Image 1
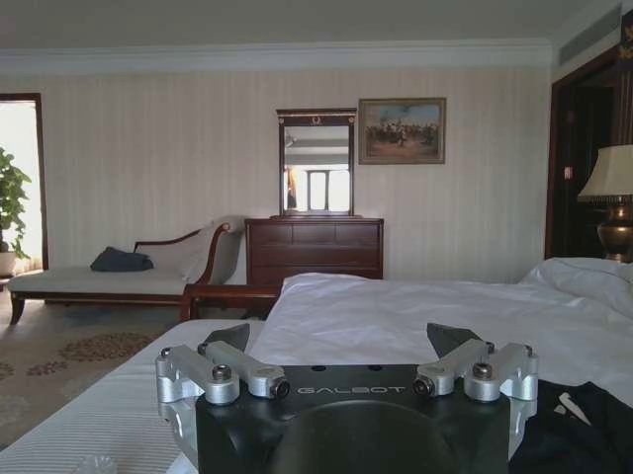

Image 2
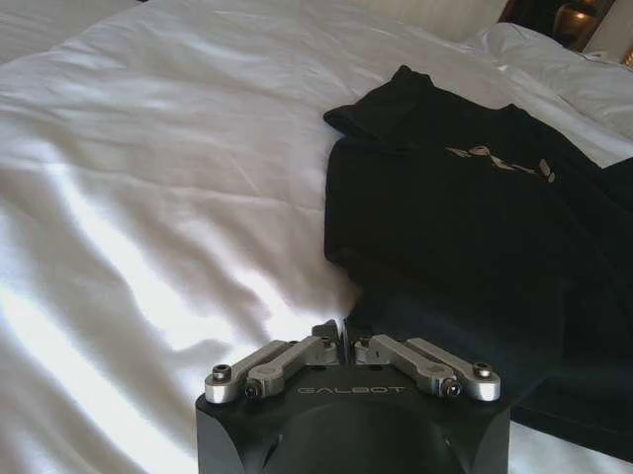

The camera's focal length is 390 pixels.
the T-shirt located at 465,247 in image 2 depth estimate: 0.33 metres
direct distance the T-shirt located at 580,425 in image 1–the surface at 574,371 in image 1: 0.31 metres
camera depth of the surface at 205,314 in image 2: 0.22 metres
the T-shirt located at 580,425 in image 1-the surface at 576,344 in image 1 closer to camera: the T-shirt located at 580,425 in image 1
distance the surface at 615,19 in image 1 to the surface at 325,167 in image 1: 2.33 metres
